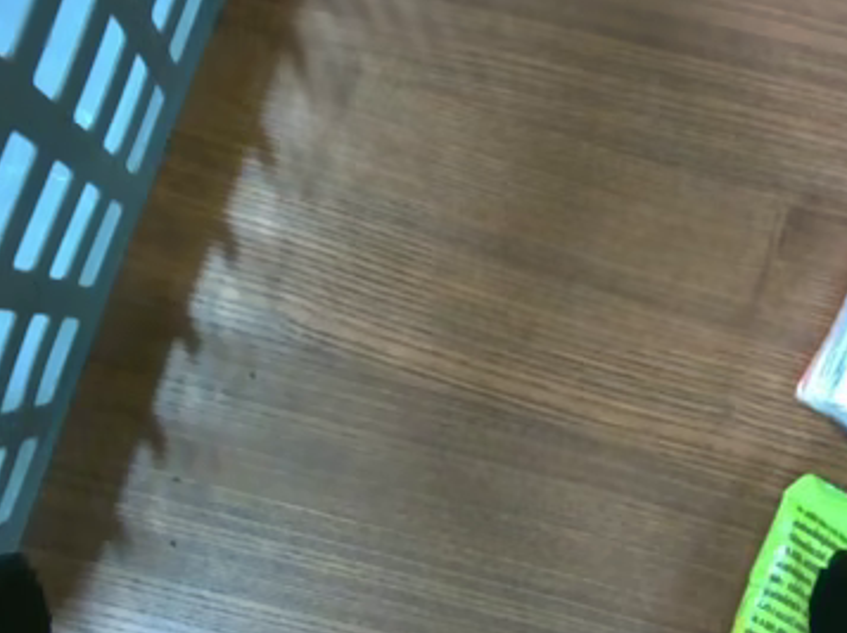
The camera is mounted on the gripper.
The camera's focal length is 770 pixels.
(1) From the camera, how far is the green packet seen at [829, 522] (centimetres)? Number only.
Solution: 25.4
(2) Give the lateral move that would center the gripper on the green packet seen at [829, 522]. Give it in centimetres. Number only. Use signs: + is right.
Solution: 13.2
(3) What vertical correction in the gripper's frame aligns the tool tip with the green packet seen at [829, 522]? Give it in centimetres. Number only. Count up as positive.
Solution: -9.9
